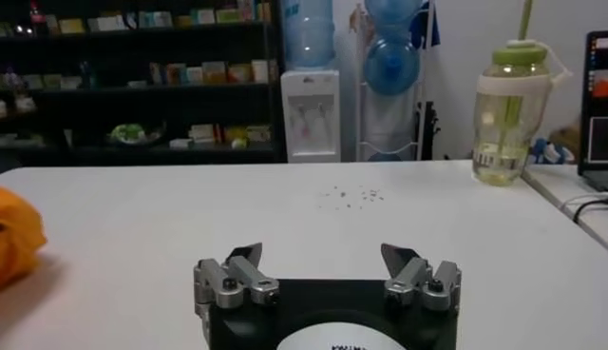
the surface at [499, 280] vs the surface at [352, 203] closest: surface at [499, 280]
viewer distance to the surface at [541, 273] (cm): 36.3
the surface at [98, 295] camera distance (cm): 37.6
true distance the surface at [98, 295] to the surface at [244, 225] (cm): 20.6
